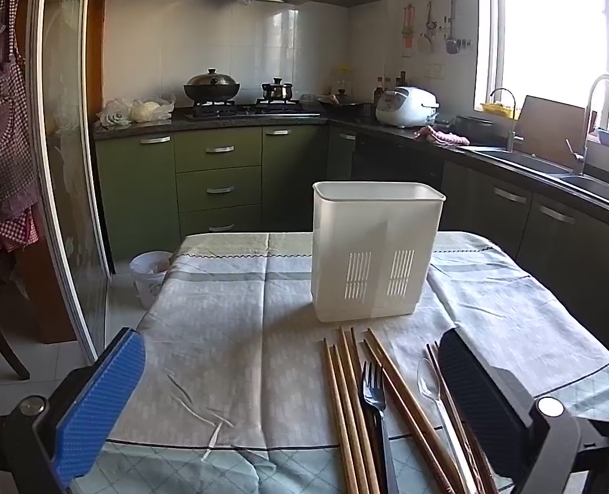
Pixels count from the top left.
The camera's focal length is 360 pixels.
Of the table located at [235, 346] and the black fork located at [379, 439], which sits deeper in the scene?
the table

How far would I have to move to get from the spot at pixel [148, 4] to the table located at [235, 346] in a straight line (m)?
~2.221 meters

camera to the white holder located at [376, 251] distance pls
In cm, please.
~38.6 centimeters

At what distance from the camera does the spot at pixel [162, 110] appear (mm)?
~1755 millimeters

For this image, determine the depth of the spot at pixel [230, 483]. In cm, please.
~22.5 centimeters

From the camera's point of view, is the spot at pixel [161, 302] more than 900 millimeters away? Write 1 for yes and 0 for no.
0

